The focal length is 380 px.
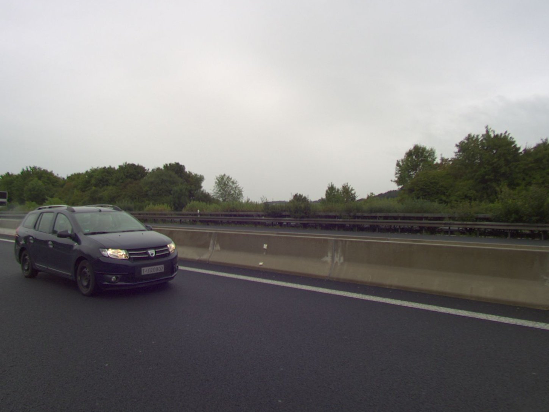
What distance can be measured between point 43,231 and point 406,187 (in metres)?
45.1

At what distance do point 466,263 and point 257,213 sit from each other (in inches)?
945

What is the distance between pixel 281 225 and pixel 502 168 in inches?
1062

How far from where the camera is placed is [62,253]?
21.6 ft

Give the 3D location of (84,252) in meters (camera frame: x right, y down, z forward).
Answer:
(-3.48, 0.82, 6.66)

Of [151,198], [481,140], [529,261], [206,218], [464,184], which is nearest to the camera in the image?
[529,261]

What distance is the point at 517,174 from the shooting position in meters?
41.3

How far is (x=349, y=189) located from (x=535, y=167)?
25755mm

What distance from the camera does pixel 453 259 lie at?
655cm

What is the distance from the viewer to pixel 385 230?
23.9 meters

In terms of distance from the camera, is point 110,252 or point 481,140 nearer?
point 110,252

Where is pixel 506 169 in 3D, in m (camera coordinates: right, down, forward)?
(23.89, -3.64, 41.26)

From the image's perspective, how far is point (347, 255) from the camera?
768cm

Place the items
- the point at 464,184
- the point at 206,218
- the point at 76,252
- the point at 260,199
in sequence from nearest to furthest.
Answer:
1. the point at 76,252
2. the point at 260,199
3. the point at 206,218
4. the point at 464,184

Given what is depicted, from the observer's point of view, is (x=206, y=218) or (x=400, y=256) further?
(x=206, y=218)

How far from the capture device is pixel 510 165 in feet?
137

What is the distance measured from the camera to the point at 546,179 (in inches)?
1586

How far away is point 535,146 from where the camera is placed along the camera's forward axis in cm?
4226

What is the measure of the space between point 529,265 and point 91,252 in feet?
23.5

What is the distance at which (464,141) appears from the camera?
148ft

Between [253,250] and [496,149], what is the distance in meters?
41.7

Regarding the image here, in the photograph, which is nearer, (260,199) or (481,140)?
(260,199)

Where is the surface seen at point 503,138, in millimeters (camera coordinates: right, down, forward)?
(24761, -7128, 43140)
